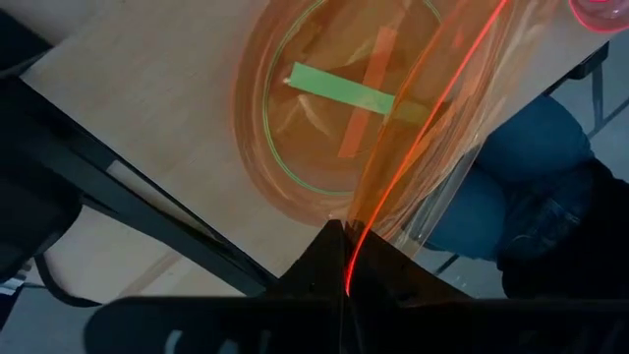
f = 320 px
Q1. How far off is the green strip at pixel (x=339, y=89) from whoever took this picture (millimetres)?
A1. Depth: 177 millimetres.

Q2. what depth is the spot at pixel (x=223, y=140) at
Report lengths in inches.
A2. Approximately 6.6 inches.

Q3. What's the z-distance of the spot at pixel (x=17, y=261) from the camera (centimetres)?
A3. I'd say 13.2 centimetres.

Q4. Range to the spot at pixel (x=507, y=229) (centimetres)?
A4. Roughly 77.4 centimetres from the viewpoint.

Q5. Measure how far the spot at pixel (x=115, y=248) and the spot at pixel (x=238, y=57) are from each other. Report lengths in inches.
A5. Roughly 10.9 inches in a straight line.

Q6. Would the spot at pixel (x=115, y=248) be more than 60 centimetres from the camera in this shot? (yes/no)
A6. No

